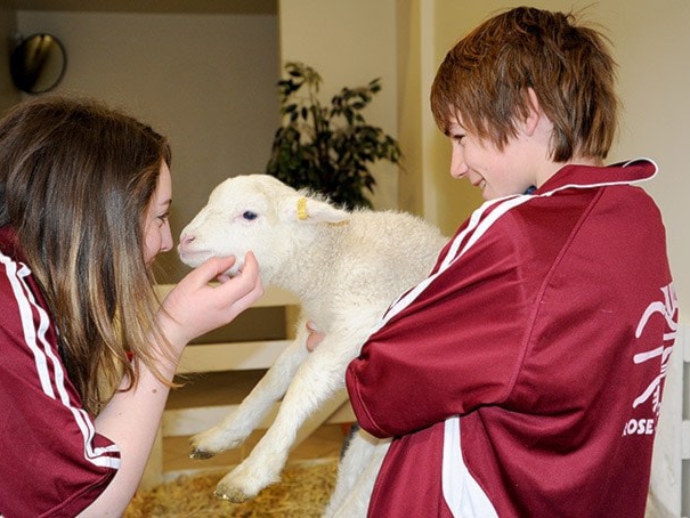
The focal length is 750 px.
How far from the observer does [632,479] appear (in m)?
1.09

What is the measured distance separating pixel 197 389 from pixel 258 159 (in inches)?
80.5

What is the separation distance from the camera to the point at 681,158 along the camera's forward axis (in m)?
1.84

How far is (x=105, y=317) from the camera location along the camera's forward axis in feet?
3.56

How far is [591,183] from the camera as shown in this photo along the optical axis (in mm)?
1041

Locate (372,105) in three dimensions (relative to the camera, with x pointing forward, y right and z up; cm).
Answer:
(458, 17, 93)

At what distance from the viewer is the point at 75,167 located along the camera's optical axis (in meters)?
1.07

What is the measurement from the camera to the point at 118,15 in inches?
246

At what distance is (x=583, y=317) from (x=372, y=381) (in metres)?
0.30

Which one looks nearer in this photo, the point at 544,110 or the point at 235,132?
the point at 544,110

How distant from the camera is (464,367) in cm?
96

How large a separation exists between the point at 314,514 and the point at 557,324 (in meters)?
1.75

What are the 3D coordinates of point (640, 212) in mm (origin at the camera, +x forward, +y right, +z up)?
(1050, 408, 64)

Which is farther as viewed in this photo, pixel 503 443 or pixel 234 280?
pixel 234 280

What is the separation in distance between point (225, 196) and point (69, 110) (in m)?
0.50

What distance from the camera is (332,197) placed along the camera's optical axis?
163 inches

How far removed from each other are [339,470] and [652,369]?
0.71 m

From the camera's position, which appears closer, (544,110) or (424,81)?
(544,110)

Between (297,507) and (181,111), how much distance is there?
457cm

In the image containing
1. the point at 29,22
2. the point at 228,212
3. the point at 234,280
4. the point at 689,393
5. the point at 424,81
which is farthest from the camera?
the point at 29,22

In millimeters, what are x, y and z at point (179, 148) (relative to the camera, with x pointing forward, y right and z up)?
(6409, -1413, 940)

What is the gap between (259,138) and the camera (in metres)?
6.50

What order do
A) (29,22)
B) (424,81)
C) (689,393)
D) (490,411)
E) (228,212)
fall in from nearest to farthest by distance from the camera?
1. (490,411)
2. (228,212)
3. (689,393)
4. (424,81)
5. (29,22)
